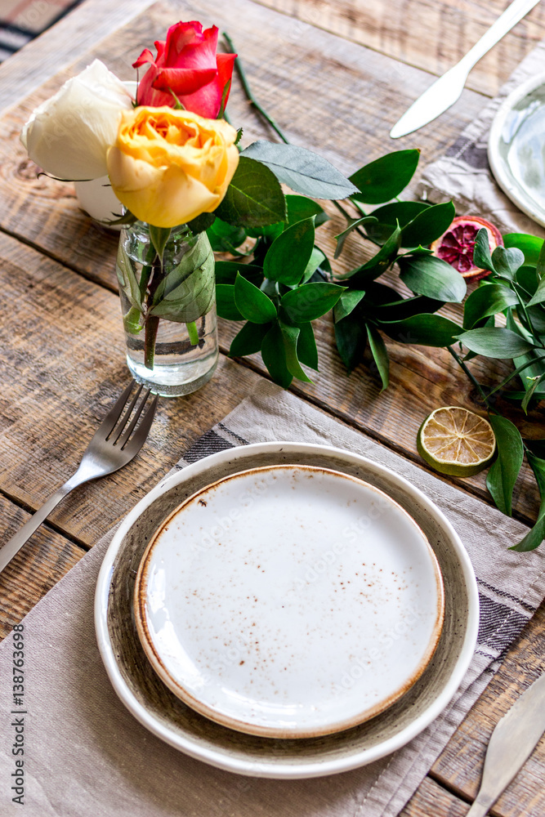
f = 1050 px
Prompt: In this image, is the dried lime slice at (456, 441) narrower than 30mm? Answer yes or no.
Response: no

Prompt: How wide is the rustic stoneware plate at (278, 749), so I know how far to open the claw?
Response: around 205mm

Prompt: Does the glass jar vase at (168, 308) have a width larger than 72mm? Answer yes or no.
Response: no

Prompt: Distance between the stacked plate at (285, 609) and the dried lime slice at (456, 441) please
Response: around 172mm

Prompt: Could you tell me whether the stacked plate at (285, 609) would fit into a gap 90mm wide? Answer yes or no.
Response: no

